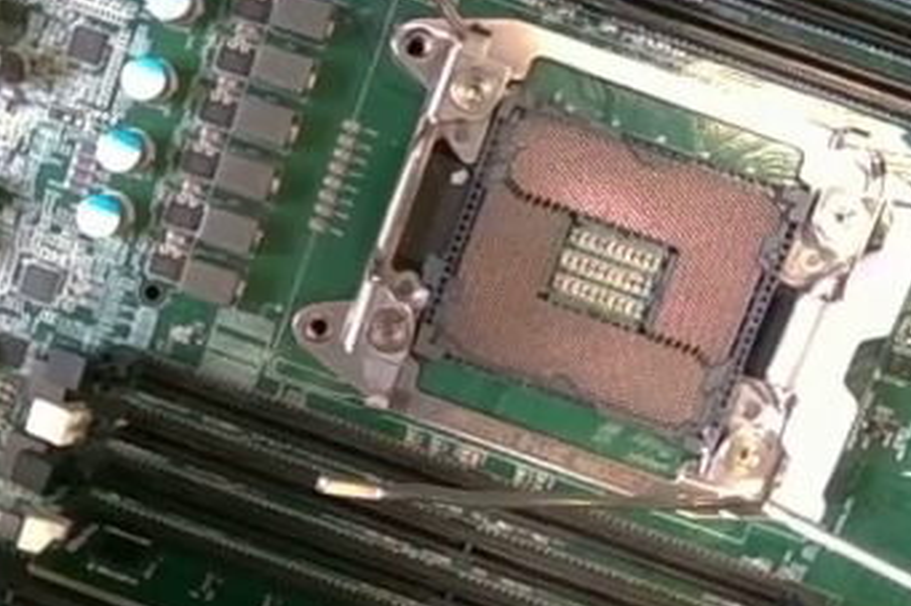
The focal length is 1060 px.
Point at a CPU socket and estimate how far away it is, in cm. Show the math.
Location: (591, 265)
Edges: (397, 185), (860, 348)
Size in the image = sqrt((860 - 397)^2 + (348 - 185)^2) = 491 px
True size: about 8.7 cm
Depth = focal length * true size / size in the image = 1060 * 8.7 / 491 = 18.8 cm
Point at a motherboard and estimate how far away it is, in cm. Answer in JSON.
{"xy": [757, 241], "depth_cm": 19.3}
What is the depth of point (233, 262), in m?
0.20
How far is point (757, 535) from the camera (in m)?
0.20
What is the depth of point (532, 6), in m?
0.19
